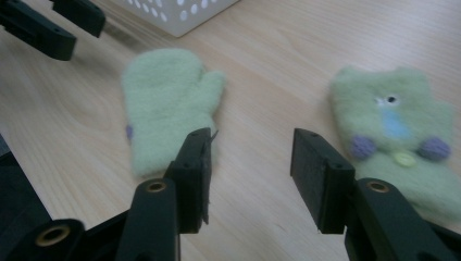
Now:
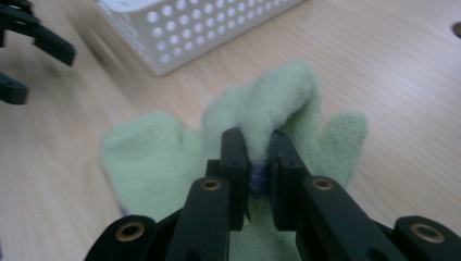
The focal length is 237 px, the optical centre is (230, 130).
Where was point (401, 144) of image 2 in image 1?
[428, 64]
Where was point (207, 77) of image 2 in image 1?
[225, 33]
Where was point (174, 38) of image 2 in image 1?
out of view
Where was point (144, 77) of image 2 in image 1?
[160, 41]
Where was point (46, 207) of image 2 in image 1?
[89, 168]
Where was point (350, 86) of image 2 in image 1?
[366, 25]
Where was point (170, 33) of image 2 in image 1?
out of view
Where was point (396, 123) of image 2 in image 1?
[418, 49]
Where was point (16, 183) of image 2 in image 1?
[49, 151]
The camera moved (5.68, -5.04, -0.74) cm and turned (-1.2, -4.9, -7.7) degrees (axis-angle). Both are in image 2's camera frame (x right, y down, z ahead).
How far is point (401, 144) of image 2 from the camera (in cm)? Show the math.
In image 1: (428, 64)
Lens distortion: small
Corrected for the turn = (428, 64) rotated by (1.2, 4.9, 7.7) degrees = (475, 84)
Parallax in x = 475 − 401 = 74 px
Pixels from centre = 475 − 230 = 245 px
Depth = (focal length × move right − pixels from centre × move ahead) ÷ parallax = (237 × 5.68 − 245 × (-0.74)) ÷ 74 = (1346.16 − (-181.3)) ÷ 74 = 1527.46 ÷ 74 = 20.6 cm
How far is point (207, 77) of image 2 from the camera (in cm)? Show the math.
In image 1: (225, 33)
Lens distortion: small
Corrected for the turn = (225, 33) rotated by (1.2, 4.9, 7.7) degrees = (259, 28)
Parallax in x = 259 − 207 = 52 px
Pixels from centre = 259 − 230 = 29 px
Depth = (focal length × move right − pixels from centre × move ahead) ÷ parallax = (237 × 5.68 − 29 × (-0.74)) ÷ 52 = (1346.16 − (-21.46)) ÷ 52 = 1367.62 ÷ 52 = 26.3 cm
